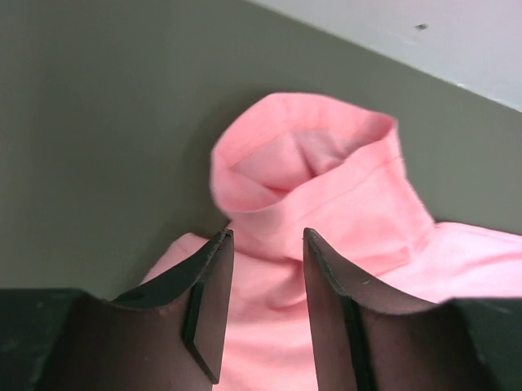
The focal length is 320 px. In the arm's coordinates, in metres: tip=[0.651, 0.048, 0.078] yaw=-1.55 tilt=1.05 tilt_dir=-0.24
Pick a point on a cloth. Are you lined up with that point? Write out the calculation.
Cloth: at (312, 160)
Spot straight below the gripper: (252, 236)
Offset right in the picture ~ 0.040 m
Offset up in the picture ~ 0.045 m
Picture right, in the arm's axes = (cos(yaw), sin(yaw)) = (cos(-1.55), sin(-1.55)) = (0.021, -1.000)
Picture up, in the arm's axes = (-sin(yaw), cos(yaw)) = (1.000, 0.021)
Move = offset right * picture right + offset up * picture up = 0.040 * (0.021, -1.000) + 0.045 * (1.000, 0.021) = (0.046, -0.039) m
Goal = tip + move = (0.651, 0.048) + (0.046, -0.039) = (0.697, 0.009) m
Distance to move = sqrt(0.046**2 + (-0.039)**2) = 0.060 m
Lined up (within 0.02 m)? 0.060 >= 0.02, so no
